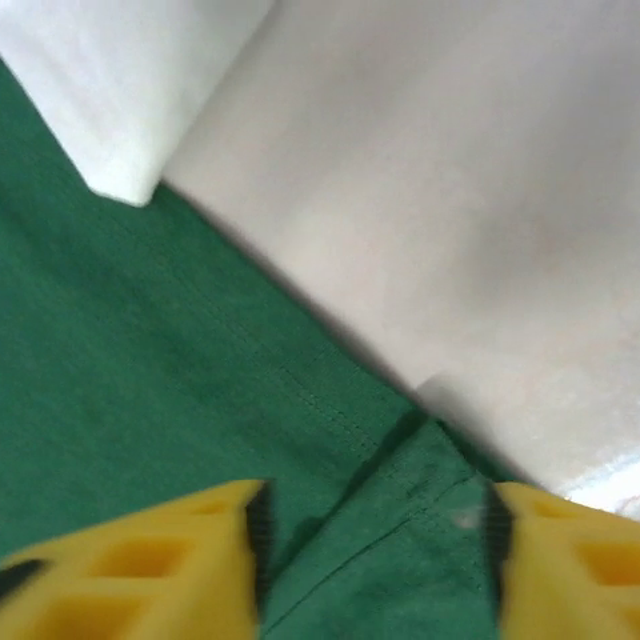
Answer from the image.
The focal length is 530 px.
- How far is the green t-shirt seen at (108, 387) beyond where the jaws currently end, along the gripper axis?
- That'd be 6.9 centimeters.
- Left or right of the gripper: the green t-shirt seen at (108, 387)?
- Confirmed: left.
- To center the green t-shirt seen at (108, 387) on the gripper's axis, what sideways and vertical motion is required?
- Move 8.6 centimeters left and 2.1 centimeters down.
